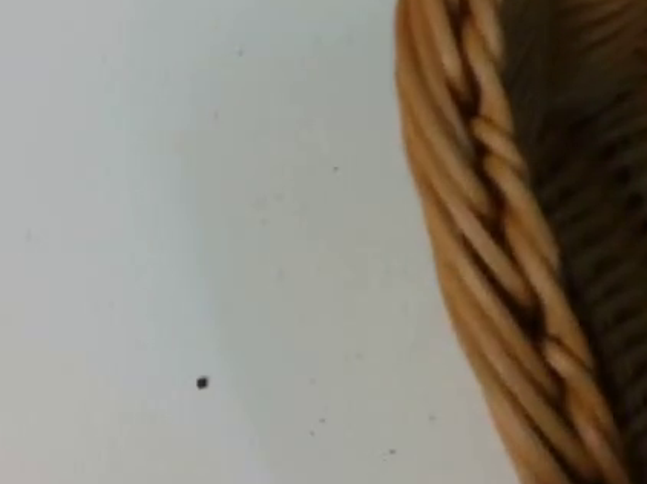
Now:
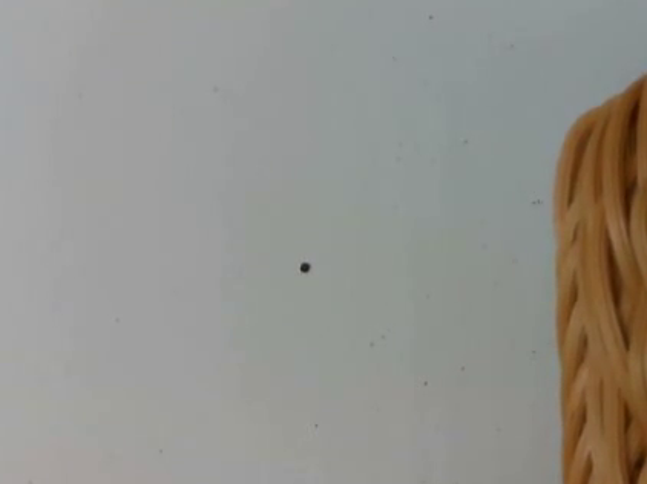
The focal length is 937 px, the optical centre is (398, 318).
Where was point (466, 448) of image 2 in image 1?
out of view
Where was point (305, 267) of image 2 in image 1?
[203, 381]
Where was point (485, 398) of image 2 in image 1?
[466, 447]
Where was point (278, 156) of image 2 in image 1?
[128, 275]
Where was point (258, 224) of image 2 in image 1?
[133, 356]
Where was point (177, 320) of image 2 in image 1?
out of view
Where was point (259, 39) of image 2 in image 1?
[61, 157]
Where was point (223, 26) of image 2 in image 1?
[17, 162]
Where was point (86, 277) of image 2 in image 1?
out of view
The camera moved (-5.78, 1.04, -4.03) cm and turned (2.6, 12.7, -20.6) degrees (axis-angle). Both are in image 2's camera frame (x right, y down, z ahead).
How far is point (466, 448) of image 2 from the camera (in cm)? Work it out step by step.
In image 1: out of view, so can't triangulate
Depth by eye: about 21.8 cm
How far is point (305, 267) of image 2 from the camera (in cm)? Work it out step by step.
In image 1: (203, 381)
Lens distortion: small
Corrected for the turn = (203, 381) rotated by (-2.6, -12.7, 20.6) degrees = (-43, 312)
Shift in x = -43 - 305 = -348 px
Pixels from centre = -43 - 398 = -441 px
Depth = (focal length * move right - pixels from centre * move ahead) / shift = (937 * (-5.78) - (-441) * (-4.03)) / (-348) = (-5415.86 - 1777.23) / (-348) = -7193.09 / (-348) = 20.7 cm
